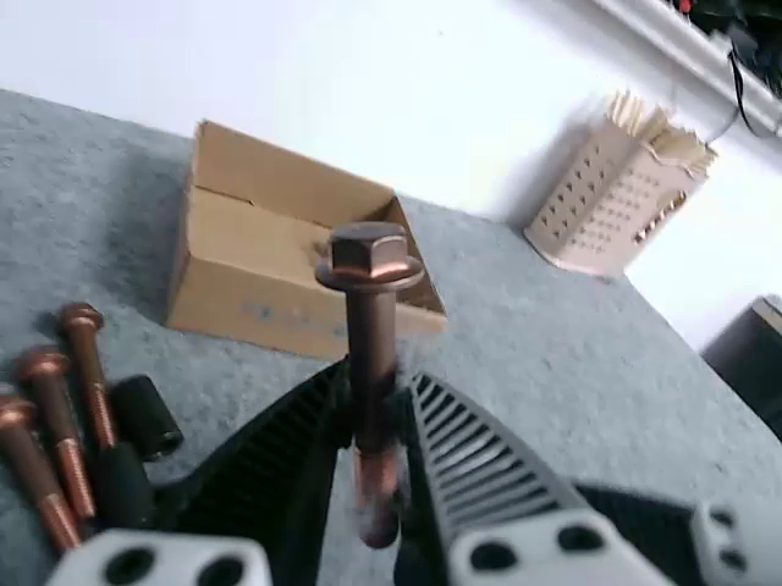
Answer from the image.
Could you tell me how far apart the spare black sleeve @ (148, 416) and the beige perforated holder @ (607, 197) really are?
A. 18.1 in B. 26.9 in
A
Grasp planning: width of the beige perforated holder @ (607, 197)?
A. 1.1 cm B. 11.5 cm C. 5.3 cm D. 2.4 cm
B
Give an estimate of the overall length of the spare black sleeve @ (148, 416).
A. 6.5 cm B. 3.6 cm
B
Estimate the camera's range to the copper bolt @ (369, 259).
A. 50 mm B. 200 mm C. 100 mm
C
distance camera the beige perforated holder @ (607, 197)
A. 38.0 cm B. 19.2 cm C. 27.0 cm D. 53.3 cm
D
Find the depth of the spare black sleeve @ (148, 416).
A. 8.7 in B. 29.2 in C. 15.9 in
A
